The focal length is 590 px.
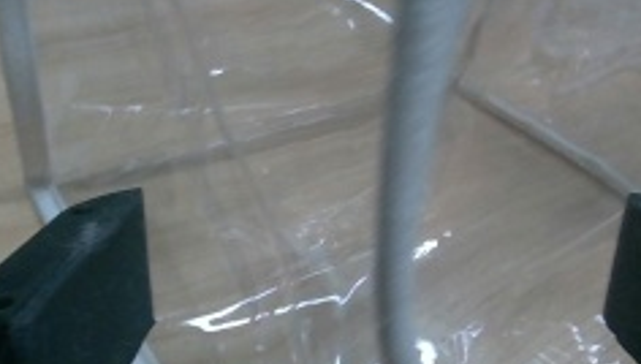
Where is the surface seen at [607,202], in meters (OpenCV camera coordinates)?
(0.143, 0.010, 0.292)

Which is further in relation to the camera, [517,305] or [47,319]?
[517,305]

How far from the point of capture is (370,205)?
0.272 metres

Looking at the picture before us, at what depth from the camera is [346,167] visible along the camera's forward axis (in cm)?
29.4

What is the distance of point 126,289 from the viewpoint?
89 millimetres

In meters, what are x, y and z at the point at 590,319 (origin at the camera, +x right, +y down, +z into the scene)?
(0.107, 0.055, 0.230)

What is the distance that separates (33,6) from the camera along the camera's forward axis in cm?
39.9

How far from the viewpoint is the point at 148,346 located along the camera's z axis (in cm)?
20.1

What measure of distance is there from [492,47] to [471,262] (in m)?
0.227

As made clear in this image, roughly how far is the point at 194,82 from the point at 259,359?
192 mm

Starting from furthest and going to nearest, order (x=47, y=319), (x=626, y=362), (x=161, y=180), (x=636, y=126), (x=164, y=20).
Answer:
(x=164, y=20)
(x=636, y=126)
(x=161, y=180)
(x=626, y=362)
(x=47, y=319)

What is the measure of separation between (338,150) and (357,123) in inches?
1.15

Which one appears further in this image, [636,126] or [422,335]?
[636,126]

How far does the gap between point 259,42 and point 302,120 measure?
9.5 cm

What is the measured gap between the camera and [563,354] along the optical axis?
21.6cm

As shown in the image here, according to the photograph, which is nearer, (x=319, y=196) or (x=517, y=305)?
(x=517, y=305)

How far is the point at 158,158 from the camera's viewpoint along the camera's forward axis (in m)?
0.284

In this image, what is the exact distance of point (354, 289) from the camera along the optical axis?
0.231 metres

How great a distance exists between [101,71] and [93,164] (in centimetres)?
8.8

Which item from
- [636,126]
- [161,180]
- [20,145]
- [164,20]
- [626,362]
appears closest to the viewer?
[626,362]

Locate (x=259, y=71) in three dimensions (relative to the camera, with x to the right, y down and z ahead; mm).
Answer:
(-37, -66, 361)

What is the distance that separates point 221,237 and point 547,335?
0.443 feet

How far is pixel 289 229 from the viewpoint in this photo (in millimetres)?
255
